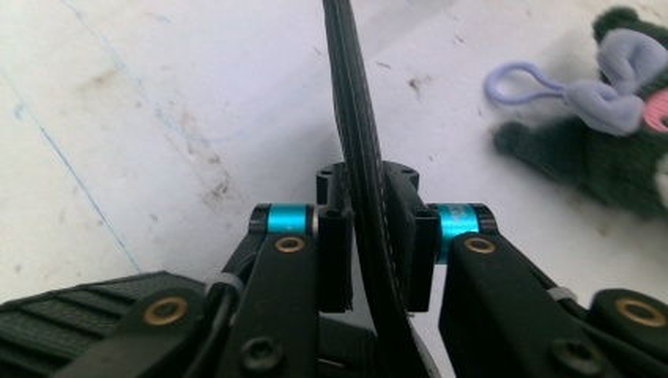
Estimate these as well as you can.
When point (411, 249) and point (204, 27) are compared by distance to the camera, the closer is point (411, 249).
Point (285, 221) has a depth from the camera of 9 cm.
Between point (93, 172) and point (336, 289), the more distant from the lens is point (93, 172).
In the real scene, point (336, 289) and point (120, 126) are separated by 17 cm, point to point.
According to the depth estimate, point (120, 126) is 19 cm from the camera.
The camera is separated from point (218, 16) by 20 cm.
